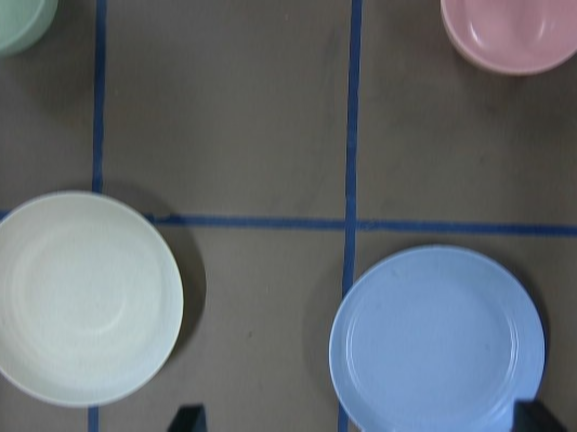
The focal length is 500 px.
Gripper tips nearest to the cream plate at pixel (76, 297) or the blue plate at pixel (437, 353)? blue plate
